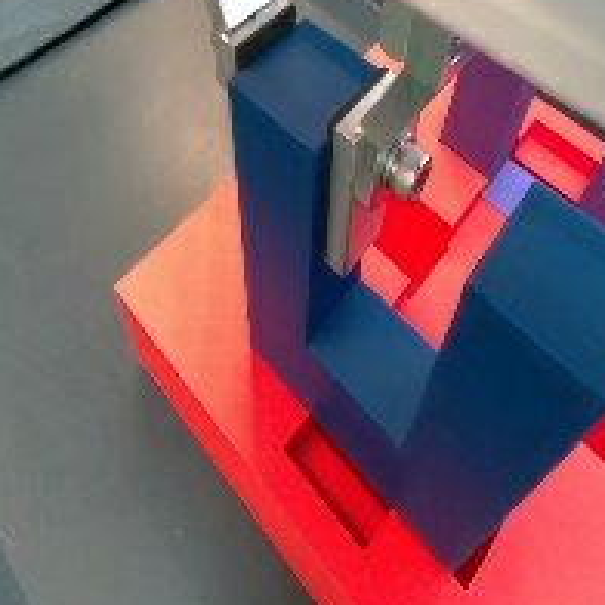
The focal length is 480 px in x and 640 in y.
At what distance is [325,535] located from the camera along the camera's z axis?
17.4 centimetres

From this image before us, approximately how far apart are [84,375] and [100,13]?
25.0cm

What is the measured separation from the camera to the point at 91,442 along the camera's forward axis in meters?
0.237

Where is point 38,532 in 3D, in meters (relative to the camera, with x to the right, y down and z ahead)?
(-0.123, 0.081, 0.217)

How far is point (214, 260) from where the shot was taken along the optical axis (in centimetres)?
22.2

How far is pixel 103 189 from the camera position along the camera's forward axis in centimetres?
30.6

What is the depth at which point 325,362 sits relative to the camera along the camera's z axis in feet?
0.547

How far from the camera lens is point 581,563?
174 mm

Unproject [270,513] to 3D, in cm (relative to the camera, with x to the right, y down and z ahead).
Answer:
(-1.3, 6.4, 19.5)

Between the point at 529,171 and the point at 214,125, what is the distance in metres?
0.202

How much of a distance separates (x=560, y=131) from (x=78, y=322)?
279 millimetres

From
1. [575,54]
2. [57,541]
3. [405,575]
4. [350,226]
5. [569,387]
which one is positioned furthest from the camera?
[57,541]

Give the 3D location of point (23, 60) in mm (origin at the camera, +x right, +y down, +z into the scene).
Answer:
(-212, -138, 351)

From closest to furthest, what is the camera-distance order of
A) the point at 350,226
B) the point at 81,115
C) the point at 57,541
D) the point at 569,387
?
the point at 569,387, the point at 350,226, the point at 57,541, the point at 81,115

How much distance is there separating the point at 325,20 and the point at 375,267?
233 mm

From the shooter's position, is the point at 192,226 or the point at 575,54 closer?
the point at 575,54

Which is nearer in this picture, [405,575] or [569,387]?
[569,387]

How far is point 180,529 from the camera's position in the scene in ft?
0.730

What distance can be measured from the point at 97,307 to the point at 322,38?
0.190 m

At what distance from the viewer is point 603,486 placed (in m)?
0.187

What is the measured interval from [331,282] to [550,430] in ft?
0.254

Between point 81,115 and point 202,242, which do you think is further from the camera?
point 81,115

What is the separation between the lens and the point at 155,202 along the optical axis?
0.997ft
